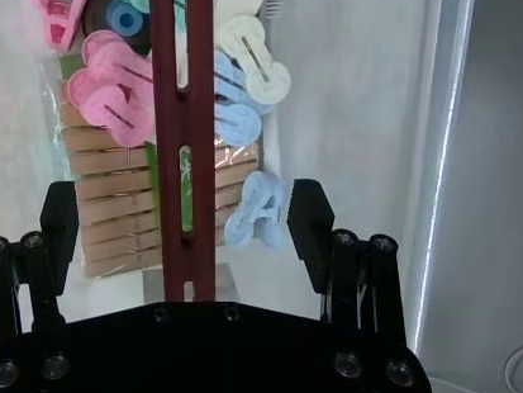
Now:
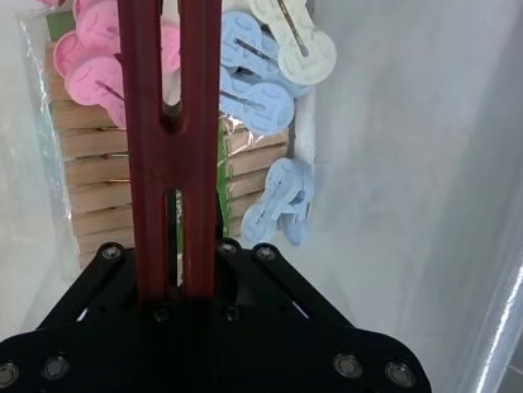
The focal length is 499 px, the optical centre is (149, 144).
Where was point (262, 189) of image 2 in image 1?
[240, 200]
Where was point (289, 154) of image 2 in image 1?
[260, 168]
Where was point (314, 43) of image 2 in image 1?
[273, 71]
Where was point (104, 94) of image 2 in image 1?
[110, 117]
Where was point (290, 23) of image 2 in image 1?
[253, 56]
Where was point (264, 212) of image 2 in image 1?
[242, 217]
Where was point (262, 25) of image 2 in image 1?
[232, 59]
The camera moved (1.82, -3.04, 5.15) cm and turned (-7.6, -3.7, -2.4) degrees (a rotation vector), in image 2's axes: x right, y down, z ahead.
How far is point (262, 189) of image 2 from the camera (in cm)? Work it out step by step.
In image 1: (240, 200)
Lens distortion: small
With the camera's turn undone = (240, 200) rotated by (7.6, 3.7, 2.4) degrees = (272, 138)
Shift in y = 138 - 189 = -51 px
Pixels from centre = 138 - 144 = -6 px
Depth = (focal length * move down - pixels from centre * move ahead) / shift = (499 * (-3.04) - (-6) * 5.15) / (-51) = (-1516.96 - (-30.9)) / (-51) = -1486.06 / (-51) = 29.1 cm
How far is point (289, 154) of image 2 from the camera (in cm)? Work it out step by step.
In image 1: (260, 168)
Lens distortion: small
With the camera's turn undone = (260, 168) rotated by (7.6, 3.7, 2.4) degrees = (295, 107)
Shift in y = 107 - 154 = -47 px
Pixels from centre = 107 - 144 = -37 px
Depth = (focal length * move down - pixels from centre * move ahead) / shift = (499 * (-3.04) - (-37) * 5.15) / (-47) = (-1516.96 - (-190.55)) / (-47) = -1326.41 / (-47) = 28.2 cm
